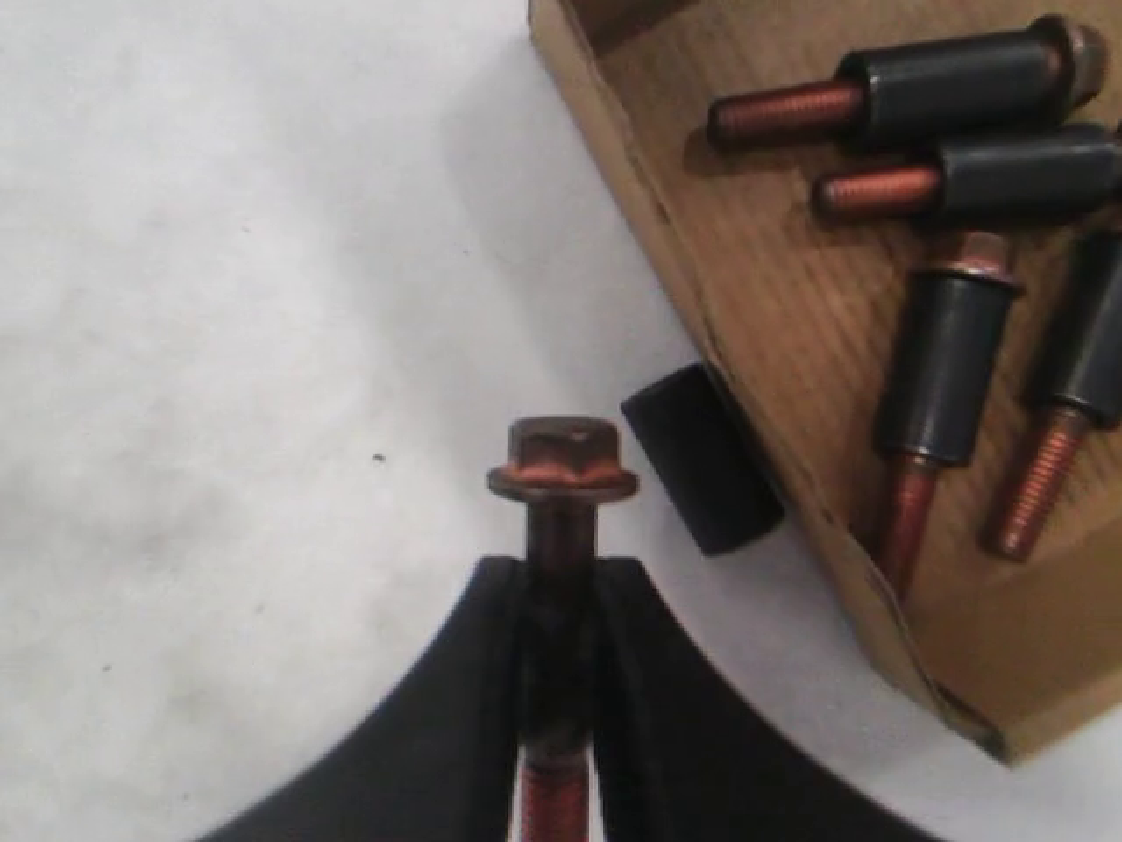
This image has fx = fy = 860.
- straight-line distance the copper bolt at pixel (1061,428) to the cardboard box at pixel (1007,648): 1.6 inches
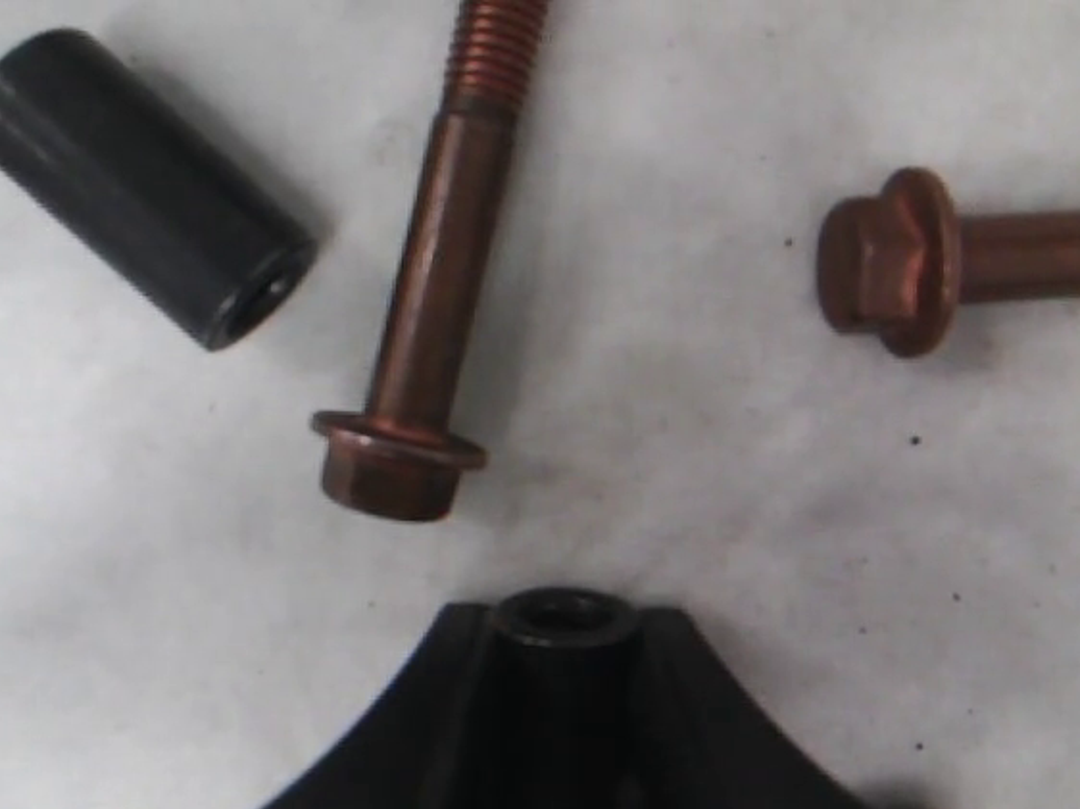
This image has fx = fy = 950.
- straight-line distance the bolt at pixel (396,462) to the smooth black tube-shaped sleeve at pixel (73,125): 1.9 inches
